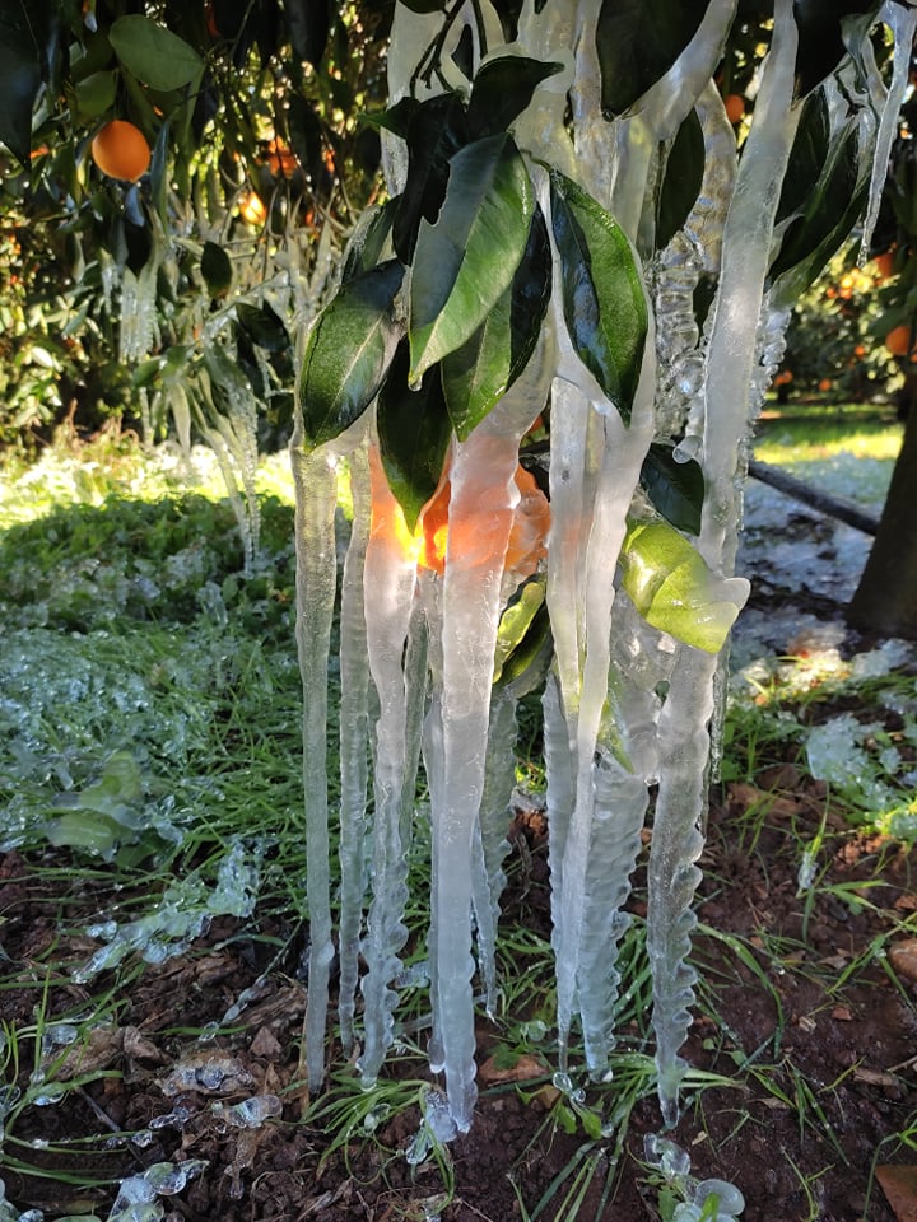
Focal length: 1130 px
In this picture, how far from the camera is the icicle at (469,700)?
[A] 0.64 m
[B] 0.14 m
[C] 0.06 m
[D] 0.30 m
A
Would you say the orange fruit at (489,530) is behind the black irrigation pipe, depth-wise, from the camera's view?
[A] Yes
[B] No
B
What depth does the camera see the dark green leaf at (600,290) at?
[A] 0.48 m
[B] 0.89 m
[C] 0.14 m
[D] 0.26 m
A
